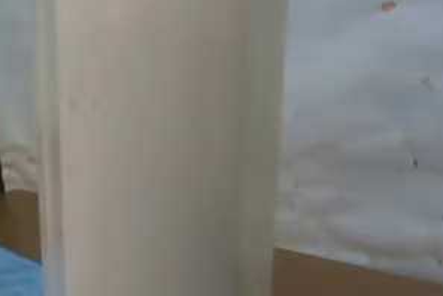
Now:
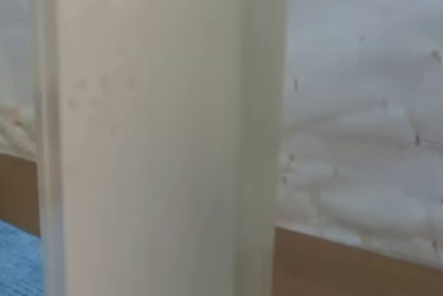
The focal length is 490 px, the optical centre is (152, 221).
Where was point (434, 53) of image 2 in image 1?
[425, 80]
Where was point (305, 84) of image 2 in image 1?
[304, 114]
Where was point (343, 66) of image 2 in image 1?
[340, 96]
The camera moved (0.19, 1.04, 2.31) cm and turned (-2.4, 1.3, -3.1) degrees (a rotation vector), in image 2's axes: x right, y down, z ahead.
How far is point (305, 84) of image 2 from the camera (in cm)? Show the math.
Same point in image 1: (304, 114)
Lens distortion: small
With the camera's turn undone = (304, 114) rotated by (2.4, -1.3, 3.1) degrees = (299, 101)
Disparity in y = 101 − 84 = 17 px
Pixels from centre = 101 − 221 = -120 px
Depth = (focal length × move down − pixels from centre × move ahead) ÷ disparity = (490 × 1.04 − (-120) × 2.31) ÷ 17 = (509.6 − (-277.2)) ÷ 17 = 786.8 ÷ 17 = 46.3 cm
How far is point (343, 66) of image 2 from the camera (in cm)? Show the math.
Same point in image 1: (340, 96)
Lens distortion: small
With the camera's turn undone = (340, 96) rotated by (2.4, -1.3, 3.1) degrees = (336, 85)
Disparity in y = 85 − 66 = 19 px
Pixels from centre = 85 − 221 = -136 px
Depth = (focal length × move down − pixels from centre × move ahead) ÷ disparity = (490 × 1.04 − (-136) × 2.31) ÷ 19 = (509.6 − (-314.16)) ÷ 19 = 823.76 ÷ 19 = 43.4 cm
